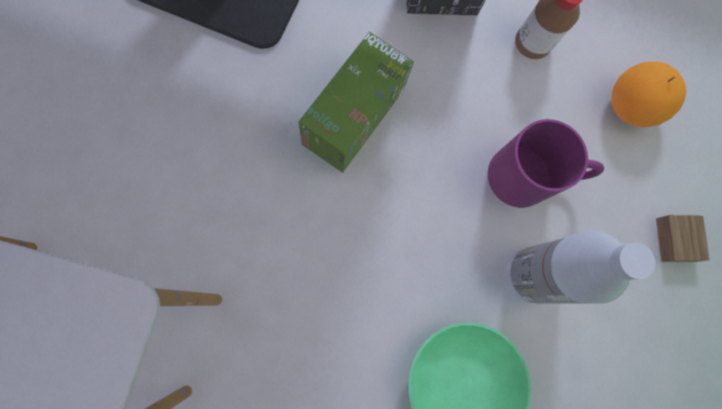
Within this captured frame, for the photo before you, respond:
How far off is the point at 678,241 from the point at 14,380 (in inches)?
26.26

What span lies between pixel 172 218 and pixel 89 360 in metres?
0.309

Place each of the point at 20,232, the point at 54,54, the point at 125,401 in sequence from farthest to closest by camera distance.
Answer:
the point at 54,54, the point at 20,232, the point at 125,401

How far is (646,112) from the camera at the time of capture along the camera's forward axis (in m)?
0.583

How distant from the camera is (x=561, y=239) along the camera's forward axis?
48.2cm

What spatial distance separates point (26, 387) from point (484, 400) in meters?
0.450

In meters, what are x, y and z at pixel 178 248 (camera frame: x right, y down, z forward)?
(-0.216, 0.052, 0.565)

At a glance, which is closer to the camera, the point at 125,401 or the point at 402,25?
the point at 125,401

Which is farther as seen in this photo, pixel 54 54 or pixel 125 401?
pixel 54 54

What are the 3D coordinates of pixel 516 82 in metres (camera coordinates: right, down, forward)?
(0.208, -0.164, 0.641)

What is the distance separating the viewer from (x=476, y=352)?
1.838 ft

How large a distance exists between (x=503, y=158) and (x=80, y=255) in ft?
1.654

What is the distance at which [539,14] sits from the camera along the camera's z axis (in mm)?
581

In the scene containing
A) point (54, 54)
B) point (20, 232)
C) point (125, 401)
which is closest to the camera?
point (125, 401)

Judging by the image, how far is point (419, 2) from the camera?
62.4 cm

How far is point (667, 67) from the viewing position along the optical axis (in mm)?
580

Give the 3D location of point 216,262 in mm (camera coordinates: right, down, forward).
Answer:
(-170, 68, 565)

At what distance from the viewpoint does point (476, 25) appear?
0.654 m

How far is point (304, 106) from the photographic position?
61.2 centimetres

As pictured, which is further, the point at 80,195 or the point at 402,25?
the point at 402,25

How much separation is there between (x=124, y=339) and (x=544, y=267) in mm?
382

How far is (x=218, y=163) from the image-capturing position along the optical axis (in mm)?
589

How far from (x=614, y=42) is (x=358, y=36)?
357 millimetres
